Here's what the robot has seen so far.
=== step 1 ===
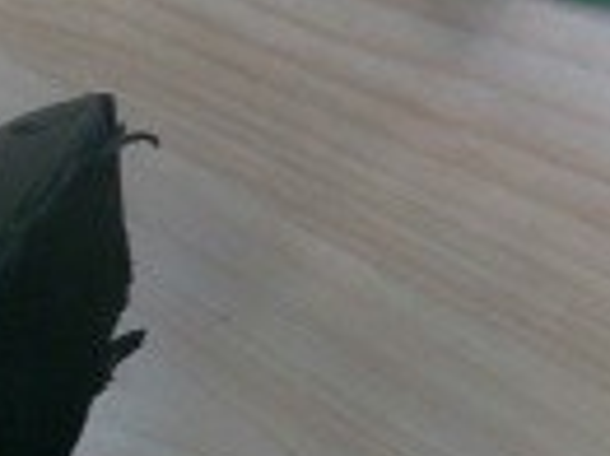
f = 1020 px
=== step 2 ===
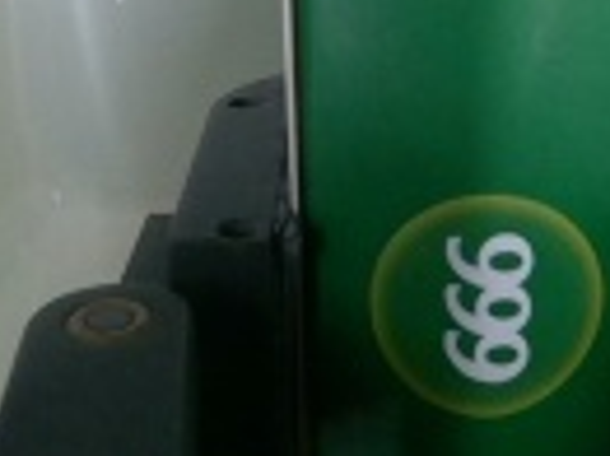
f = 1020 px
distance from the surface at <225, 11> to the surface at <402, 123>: 15 cm
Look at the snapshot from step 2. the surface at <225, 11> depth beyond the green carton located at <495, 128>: 14 cm
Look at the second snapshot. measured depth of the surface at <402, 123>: 7 cm
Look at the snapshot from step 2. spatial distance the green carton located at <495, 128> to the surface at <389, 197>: 1 cm
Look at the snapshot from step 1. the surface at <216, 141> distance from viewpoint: 20 cm
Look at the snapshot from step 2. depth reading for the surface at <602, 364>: 8 cm
